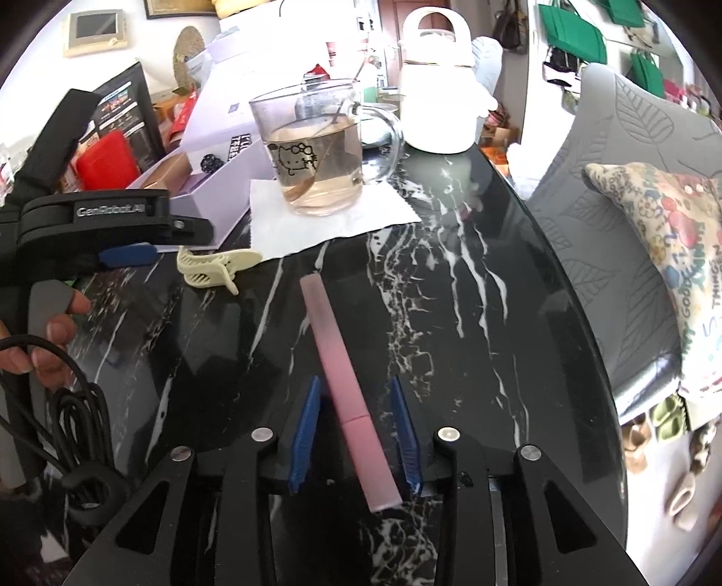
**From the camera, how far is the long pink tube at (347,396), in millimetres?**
123 mm

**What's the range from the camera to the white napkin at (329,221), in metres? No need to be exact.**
0.22 m

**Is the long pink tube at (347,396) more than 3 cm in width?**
no

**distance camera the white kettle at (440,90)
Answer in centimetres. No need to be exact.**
22 cm

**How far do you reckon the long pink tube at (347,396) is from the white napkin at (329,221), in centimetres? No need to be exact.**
15 cm

